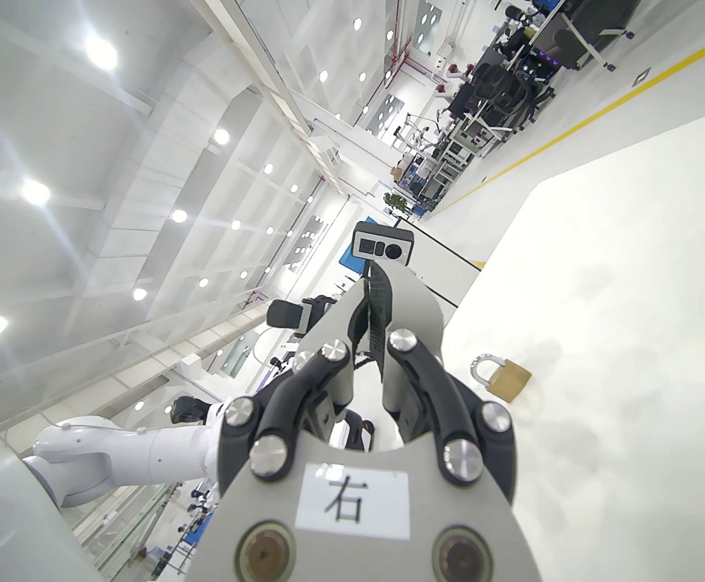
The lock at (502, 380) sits 299 mm from the camera.
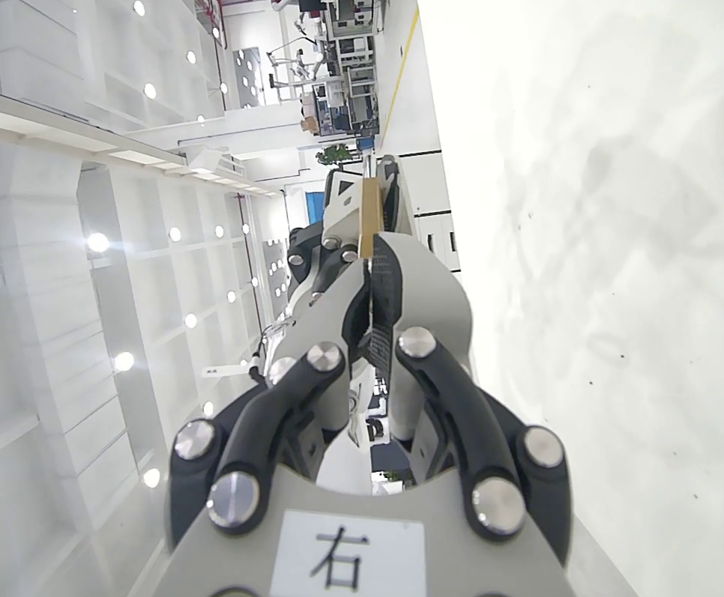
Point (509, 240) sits 333 mm from the camera.
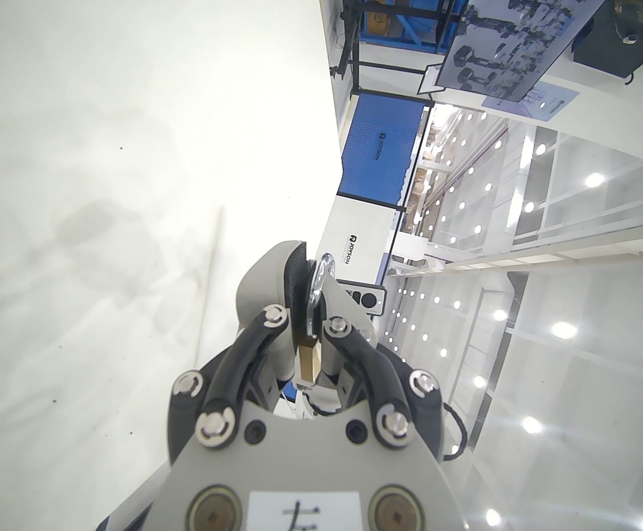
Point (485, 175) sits 5331 mm from the camera.
